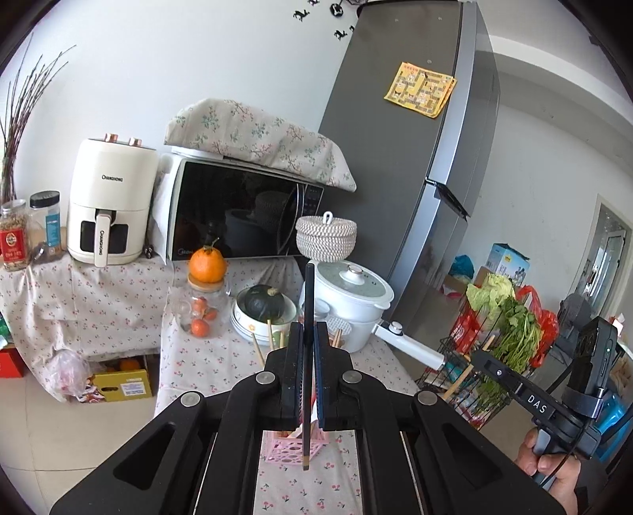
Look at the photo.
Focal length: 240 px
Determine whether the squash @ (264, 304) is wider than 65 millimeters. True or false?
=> true
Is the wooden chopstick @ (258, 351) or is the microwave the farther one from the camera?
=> the microwave
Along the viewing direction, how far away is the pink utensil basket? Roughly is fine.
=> 278 millimeters
